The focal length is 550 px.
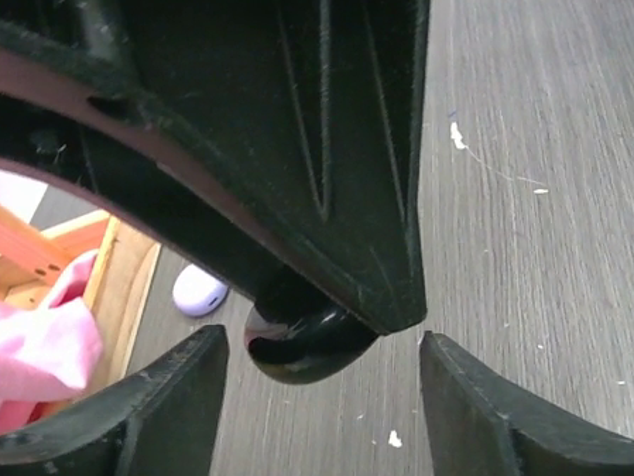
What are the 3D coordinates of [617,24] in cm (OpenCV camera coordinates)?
(22.3, -15.8, 41.4)

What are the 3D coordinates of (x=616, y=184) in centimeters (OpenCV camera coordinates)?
(18.3, -3.3, 33.5)

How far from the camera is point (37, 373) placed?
0.328 metres

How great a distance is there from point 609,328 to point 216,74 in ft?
0.870

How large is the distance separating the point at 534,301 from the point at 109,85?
0.948 feet

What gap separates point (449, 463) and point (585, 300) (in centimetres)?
22.8

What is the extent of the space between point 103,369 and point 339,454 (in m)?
0.215

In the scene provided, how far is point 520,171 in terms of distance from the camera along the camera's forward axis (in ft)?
1.238

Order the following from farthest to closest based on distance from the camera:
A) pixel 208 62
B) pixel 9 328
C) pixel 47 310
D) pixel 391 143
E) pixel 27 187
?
pixel 27 187, pixel 9 328, pixel 47 310, pixel 391 143, pixel 208 62

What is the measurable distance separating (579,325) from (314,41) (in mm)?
253

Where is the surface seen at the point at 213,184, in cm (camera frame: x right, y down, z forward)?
(-1.7, -0.9, 9.5)

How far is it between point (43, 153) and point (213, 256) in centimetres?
5.0

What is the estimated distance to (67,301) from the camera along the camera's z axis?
0.449m

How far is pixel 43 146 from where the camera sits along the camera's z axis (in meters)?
0.135

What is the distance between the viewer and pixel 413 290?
4.88 inches

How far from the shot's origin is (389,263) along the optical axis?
0.121 metres

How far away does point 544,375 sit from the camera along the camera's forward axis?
28.8 cm

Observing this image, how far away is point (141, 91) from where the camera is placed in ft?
0.270

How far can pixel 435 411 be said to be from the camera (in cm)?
12.5

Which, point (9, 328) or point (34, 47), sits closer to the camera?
point (34, 47)

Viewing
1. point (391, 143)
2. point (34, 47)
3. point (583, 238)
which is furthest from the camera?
point (583, 238)

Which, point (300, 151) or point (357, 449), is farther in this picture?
point (357, 449)

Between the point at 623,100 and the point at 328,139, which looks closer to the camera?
the point at 328,139
